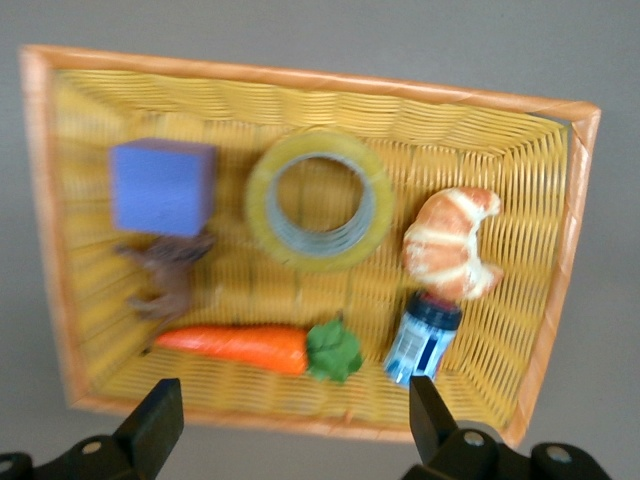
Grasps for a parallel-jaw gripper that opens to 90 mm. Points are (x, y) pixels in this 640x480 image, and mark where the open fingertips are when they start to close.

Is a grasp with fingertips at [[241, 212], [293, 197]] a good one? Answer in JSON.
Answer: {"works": true}

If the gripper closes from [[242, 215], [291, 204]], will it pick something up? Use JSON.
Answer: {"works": true}

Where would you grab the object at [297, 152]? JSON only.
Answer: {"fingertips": [[238, 193], [290, 198]]}

